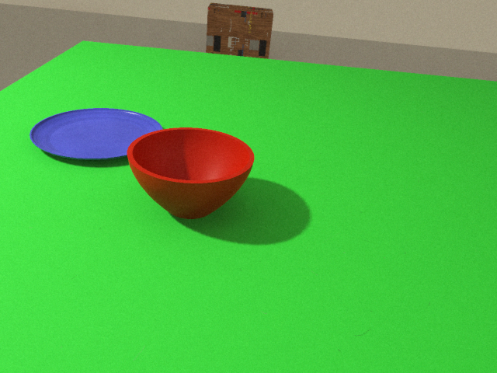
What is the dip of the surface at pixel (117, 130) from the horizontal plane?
~0°
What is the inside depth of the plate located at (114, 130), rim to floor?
~0.8 cm
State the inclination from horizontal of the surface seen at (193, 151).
~63°
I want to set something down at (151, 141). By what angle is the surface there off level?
~78°
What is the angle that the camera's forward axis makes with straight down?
~60°
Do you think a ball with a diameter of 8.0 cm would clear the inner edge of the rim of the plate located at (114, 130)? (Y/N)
Y
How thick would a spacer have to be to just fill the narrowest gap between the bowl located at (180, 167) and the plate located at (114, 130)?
~5.9 cm
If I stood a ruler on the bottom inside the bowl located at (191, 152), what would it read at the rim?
~4.9 cm
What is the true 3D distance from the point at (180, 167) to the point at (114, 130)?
~14.8 cm
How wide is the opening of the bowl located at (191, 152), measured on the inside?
~9.8 cm
